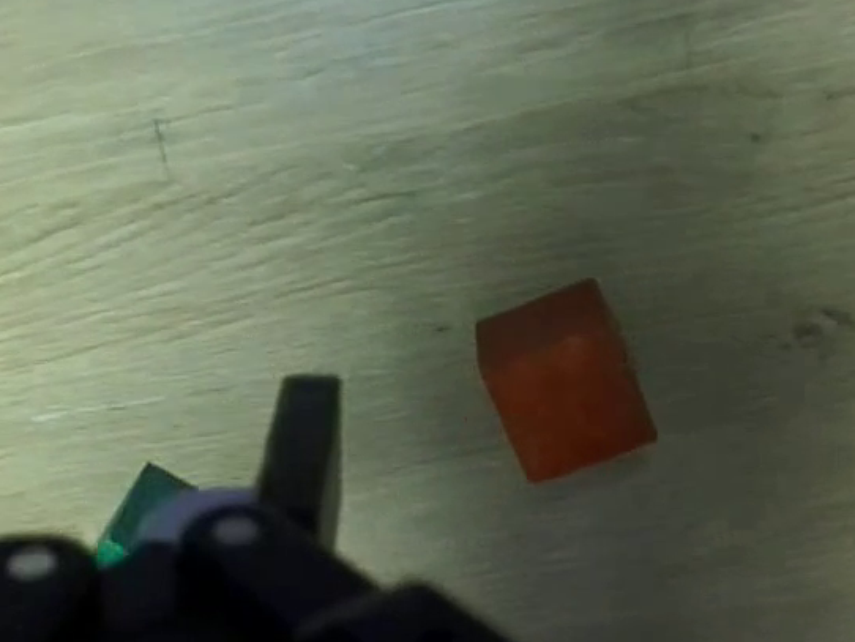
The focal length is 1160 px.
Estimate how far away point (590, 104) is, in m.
0.33
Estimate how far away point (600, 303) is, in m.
0.33
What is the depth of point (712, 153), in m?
0.33
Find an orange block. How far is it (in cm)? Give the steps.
Pixel: (551, 344)
Edges: (531, 302), (594, 464)
Span in the image = sqrt((594 - 531)^2 + (464 - 302)^2) = 174 px
Physical span: about 5.1 cm
Distance = focal length * physical span / span in the image = 1160 * 5.1 / 174 = 34.0 cm
